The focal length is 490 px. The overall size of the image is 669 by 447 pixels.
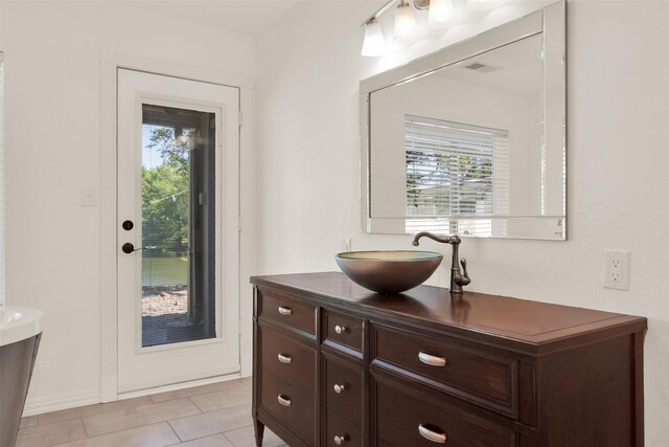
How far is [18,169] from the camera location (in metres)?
2.79

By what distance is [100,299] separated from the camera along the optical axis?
9.97 feet

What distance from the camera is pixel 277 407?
7.20 ft

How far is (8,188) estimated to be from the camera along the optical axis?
2.77m

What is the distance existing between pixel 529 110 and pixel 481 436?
1068mm

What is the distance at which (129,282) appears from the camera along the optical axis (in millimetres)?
3154

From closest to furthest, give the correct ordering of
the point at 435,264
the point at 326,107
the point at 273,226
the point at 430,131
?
the point at 435,264, the point at 430,131, the point at 326,107, the point at 273,226

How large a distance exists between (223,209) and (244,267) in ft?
1.46

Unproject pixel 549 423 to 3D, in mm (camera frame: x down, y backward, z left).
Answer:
(451, -1098, -485)

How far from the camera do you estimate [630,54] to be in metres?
1.40

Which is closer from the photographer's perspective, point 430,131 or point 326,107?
point 430,131

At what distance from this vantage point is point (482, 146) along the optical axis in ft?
6.11

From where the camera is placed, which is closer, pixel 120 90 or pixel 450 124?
pixel 450 124

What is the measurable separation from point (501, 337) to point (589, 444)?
0.36m

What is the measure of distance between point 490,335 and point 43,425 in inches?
103

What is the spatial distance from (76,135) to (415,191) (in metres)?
2.12

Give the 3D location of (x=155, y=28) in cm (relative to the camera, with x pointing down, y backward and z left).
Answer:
(-129, -322, 119)

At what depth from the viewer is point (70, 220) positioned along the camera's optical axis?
294cm

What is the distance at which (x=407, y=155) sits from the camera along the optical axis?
7.27 ft

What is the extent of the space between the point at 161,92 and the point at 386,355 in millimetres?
2516

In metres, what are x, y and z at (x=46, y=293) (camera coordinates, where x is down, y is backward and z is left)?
(0.41, -2.88, 1.70)

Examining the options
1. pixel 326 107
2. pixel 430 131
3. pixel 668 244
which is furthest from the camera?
pixel 326 107

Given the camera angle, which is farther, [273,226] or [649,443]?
[273,226]
